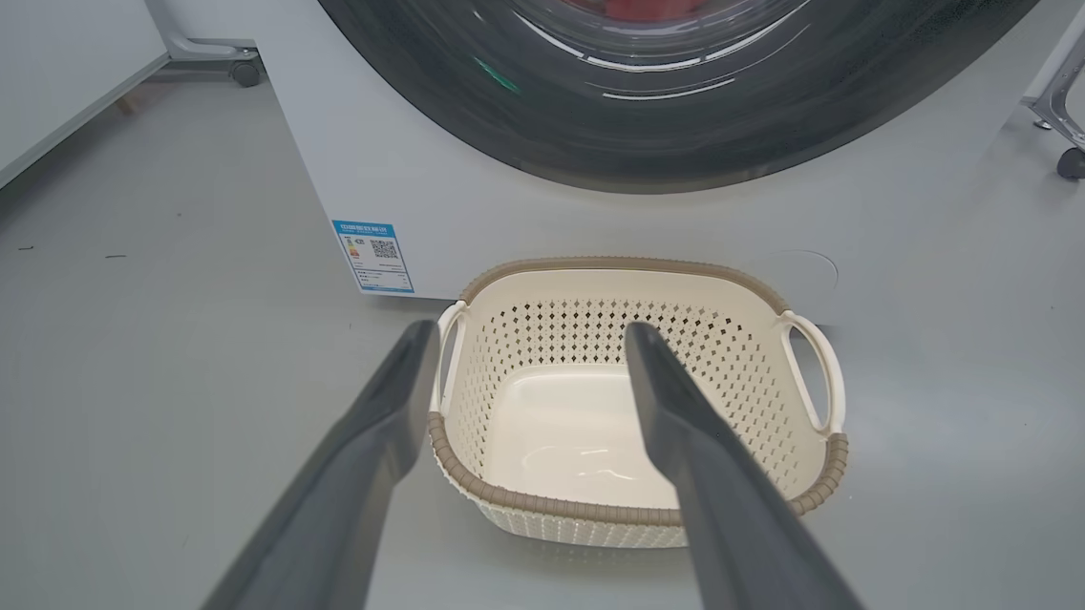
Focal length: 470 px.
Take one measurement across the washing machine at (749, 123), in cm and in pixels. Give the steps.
Physical size ≈ 57.0 cm
Edge pixels: (290, 123), (1003, 123)
Size in the image = 1003 − 290 = 713 px
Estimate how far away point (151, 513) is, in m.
0.387
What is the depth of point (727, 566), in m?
0.065
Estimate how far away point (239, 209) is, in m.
0.656
